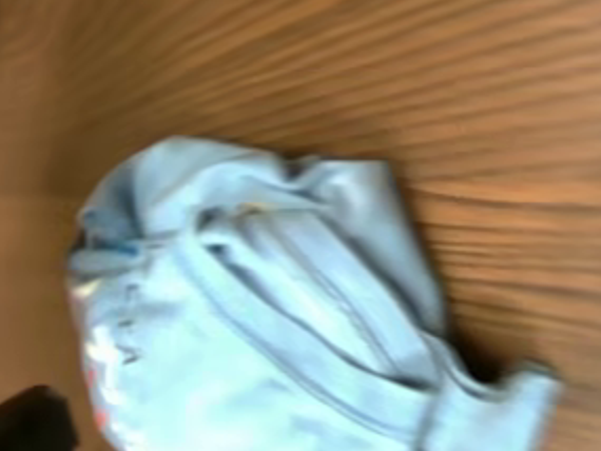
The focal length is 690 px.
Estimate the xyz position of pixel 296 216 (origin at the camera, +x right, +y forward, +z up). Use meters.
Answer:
(-0.001, 0.278, 0.004)

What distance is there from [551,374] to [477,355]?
31 millimetres

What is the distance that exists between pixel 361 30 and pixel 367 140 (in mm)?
46

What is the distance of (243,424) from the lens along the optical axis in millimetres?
305

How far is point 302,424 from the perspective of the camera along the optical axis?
11.25 inches

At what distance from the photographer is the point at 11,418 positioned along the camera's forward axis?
88mm

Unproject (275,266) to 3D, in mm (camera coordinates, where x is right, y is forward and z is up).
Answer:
(-9, 276, -16)

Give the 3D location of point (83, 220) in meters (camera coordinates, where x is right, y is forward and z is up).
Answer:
(-0.116, 0.388, 0.004)

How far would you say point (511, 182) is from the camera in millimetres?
245

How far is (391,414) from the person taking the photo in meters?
0.264

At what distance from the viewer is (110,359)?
0.374 meters

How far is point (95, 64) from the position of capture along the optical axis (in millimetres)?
408

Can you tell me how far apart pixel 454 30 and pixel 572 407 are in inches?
5.75

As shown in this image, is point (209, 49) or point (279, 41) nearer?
point (279, 41)

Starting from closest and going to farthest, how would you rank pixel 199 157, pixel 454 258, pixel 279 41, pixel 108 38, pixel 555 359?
pixel 555 359
pixel 454 258
pixel 279 41
pixel 199 157
pixel 108 38

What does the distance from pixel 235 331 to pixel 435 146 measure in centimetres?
11.6

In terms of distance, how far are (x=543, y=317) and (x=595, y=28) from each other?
0.344ft

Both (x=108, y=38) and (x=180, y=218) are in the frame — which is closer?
(x=180, y=218)

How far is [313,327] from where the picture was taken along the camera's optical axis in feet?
0.915

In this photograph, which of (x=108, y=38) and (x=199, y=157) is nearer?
(x=199, y=157)

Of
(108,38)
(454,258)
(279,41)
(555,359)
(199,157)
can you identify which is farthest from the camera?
(108,38)

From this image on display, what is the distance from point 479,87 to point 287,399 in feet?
0.485

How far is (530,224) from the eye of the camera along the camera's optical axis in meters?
0.242
